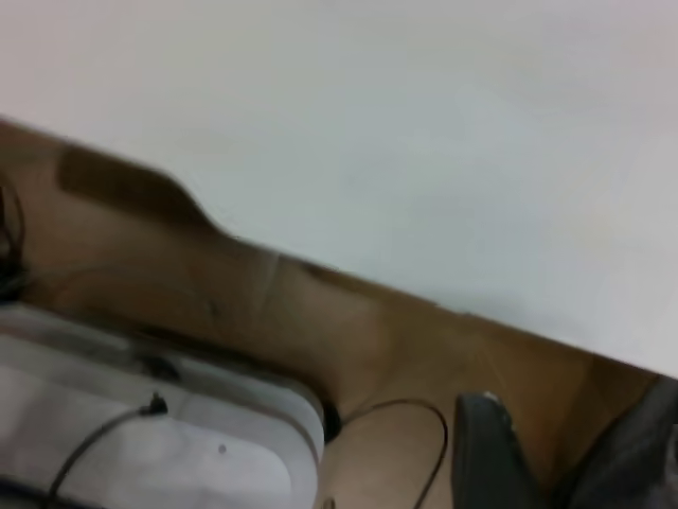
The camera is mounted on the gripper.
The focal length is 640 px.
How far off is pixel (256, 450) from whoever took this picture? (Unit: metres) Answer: 0.743 metres
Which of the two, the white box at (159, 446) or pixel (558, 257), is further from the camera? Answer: The white box at (159, 446)
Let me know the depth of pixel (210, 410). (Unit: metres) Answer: 0.790 metres
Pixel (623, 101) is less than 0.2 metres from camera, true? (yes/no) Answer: No
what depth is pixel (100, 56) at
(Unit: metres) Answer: 0.410 metres
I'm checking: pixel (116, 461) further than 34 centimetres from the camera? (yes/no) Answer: Yes
